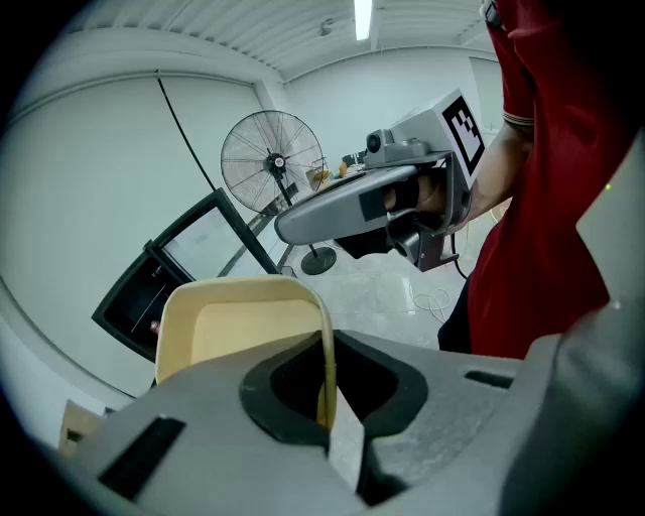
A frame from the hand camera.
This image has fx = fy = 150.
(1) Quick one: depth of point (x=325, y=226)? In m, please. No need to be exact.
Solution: 0.10 m.
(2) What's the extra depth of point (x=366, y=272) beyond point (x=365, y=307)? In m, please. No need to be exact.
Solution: 0.24 m.
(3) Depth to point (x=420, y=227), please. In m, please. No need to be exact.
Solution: 0.12 m.
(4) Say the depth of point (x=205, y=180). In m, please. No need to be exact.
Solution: 1.22 m.
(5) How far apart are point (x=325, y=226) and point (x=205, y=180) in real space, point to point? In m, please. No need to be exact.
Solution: 1.81 m.
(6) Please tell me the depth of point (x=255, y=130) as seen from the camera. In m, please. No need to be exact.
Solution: 0.86 m.
